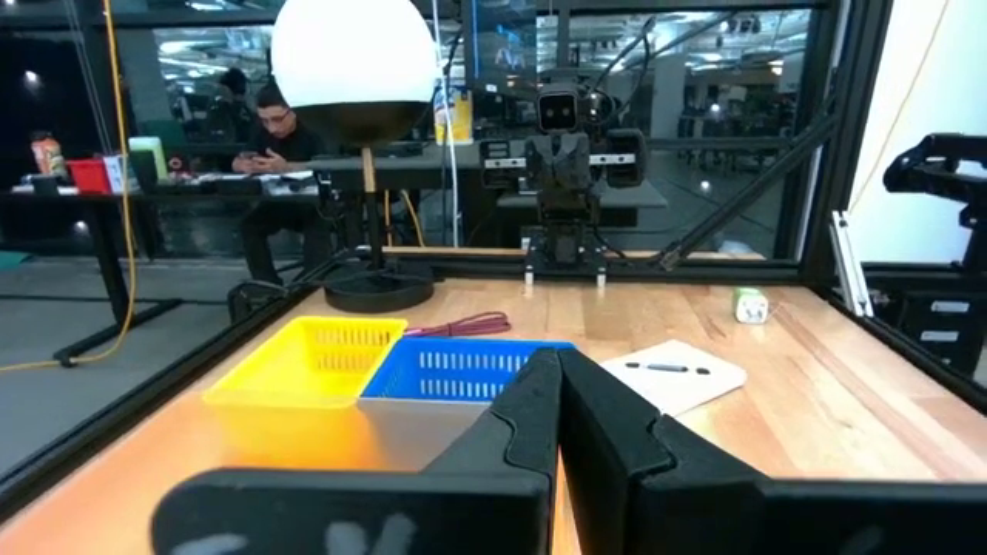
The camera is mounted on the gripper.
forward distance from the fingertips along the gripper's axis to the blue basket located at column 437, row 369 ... 29 centimetres
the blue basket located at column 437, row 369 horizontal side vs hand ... left
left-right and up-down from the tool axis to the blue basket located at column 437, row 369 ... 6 centimetres left, 17 centimetres down
